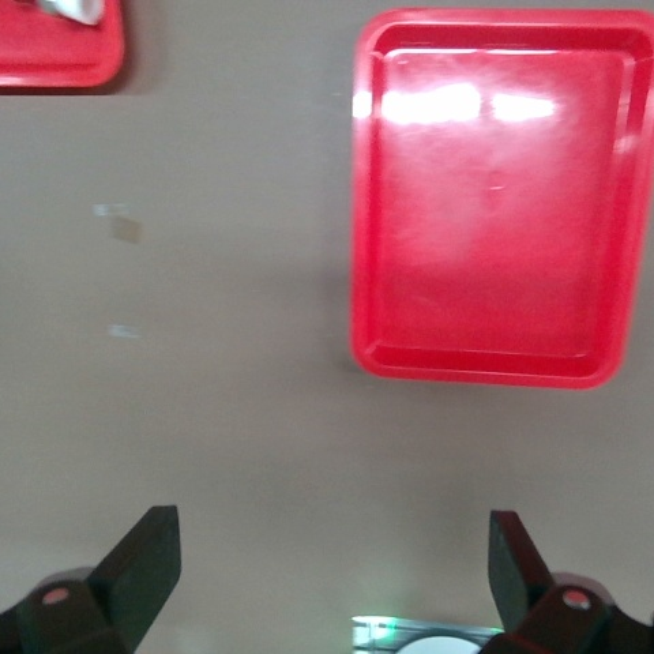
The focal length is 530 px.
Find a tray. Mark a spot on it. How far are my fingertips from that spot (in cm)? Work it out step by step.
Where the fingertips would meet: at (339, 521), depth ≈ 16.4 cm
Tray: at (508, 126), depth ≈ 48.0 cm
Ahead = object depth − fingertip depth = 48.0 − 16.4 = 31.6 cm
Right of the fingertips ≈ 13.4 cm
Down from the fingertips ≈ -24.6 cm
Total distance = √(ahead² + right² + down²) = √(31.6² + 13.4² + (-24.6)²) = 42.2 cm
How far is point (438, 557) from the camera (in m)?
0.625
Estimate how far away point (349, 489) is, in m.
0.609
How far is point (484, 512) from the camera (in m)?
0.601
